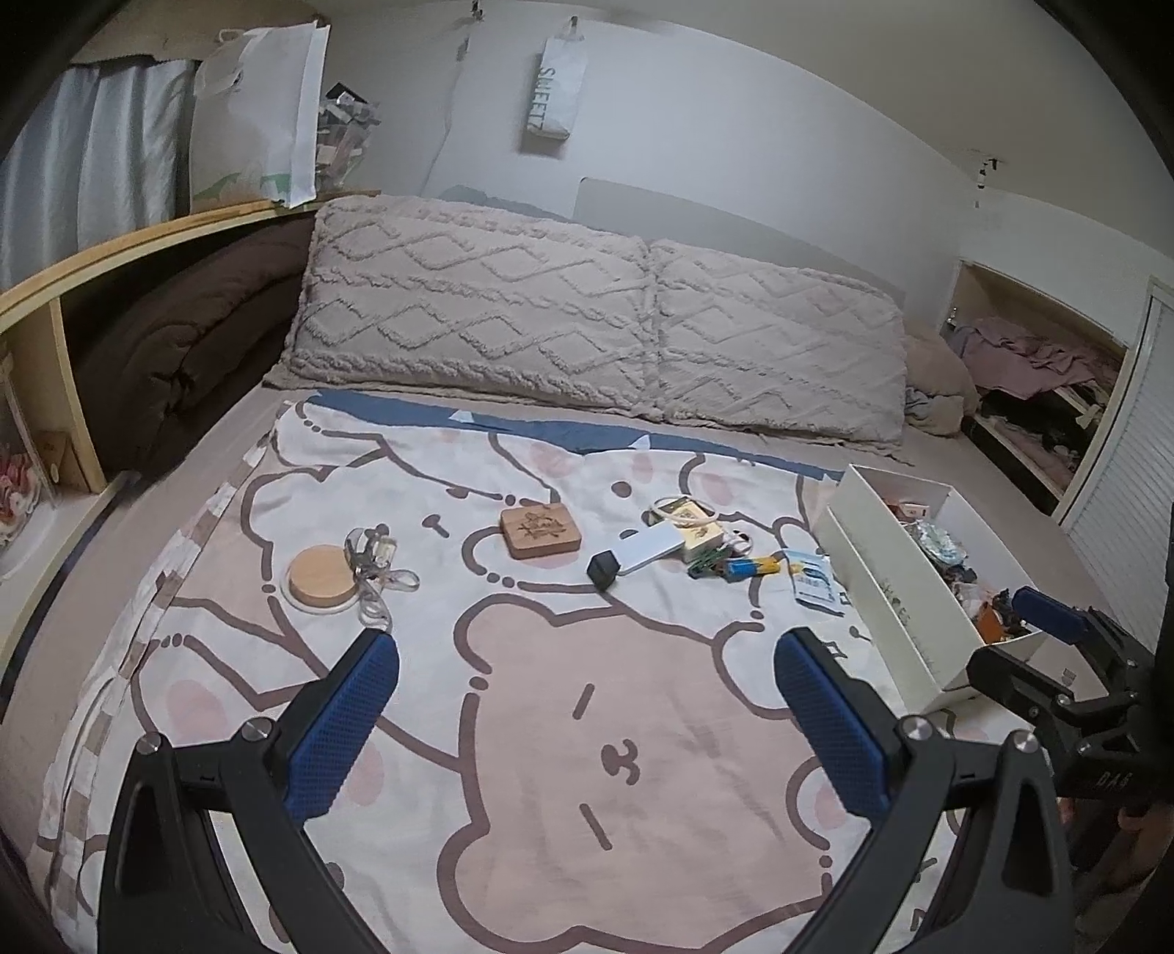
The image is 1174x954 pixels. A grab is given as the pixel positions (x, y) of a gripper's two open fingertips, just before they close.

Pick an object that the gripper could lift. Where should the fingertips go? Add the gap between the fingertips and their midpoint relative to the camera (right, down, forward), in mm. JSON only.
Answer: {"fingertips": [[574, 582], [630, 563]], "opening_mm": 70, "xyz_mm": [21, 68, 442]}

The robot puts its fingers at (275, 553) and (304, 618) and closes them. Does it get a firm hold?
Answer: No

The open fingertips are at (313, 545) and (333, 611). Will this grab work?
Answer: Yes

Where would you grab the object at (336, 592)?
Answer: [[322, 612], [334, 542]]

